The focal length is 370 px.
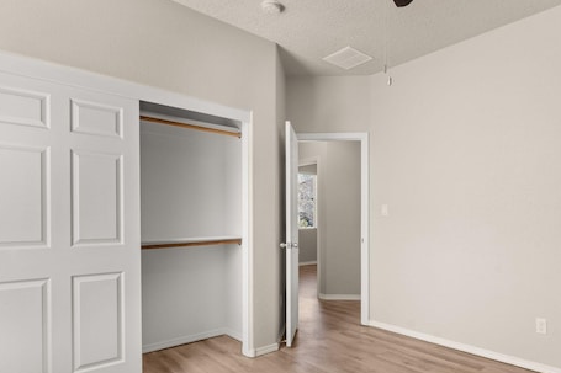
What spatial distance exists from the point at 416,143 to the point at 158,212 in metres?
2.54

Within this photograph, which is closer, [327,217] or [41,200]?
[41,200]

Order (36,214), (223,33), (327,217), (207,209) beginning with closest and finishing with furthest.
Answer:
(36,214) < (223,33) < (207,209) < (327,217)

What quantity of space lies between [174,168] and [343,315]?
2.58 m

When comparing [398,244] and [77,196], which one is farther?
[398,244]

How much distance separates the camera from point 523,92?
287 centimetres

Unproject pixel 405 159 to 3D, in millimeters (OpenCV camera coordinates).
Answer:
(1277, -271, 3715)

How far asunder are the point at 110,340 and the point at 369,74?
3466 millimetres

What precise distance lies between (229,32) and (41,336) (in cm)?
250

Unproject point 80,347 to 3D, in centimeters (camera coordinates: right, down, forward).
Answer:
(-122, 100, 230)

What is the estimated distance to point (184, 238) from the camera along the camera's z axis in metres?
3.48

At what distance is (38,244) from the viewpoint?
221cm

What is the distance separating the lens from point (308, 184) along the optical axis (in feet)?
31.3

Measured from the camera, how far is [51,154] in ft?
7.46

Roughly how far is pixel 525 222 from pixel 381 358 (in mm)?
1612

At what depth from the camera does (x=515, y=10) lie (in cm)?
277

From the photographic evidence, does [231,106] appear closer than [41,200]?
No

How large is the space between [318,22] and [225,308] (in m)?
2.75

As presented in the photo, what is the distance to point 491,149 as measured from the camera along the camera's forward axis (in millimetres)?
3054

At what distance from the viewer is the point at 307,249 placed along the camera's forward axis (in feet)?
29.3

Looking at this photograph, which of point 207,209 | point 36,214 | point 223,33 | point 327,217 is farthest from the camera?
point 327,217

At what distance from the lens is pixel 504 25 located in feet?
9.85

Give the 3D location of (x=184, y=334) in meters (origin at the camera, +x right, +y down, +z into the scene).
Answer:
(-0.89, 1.38, 3.42)
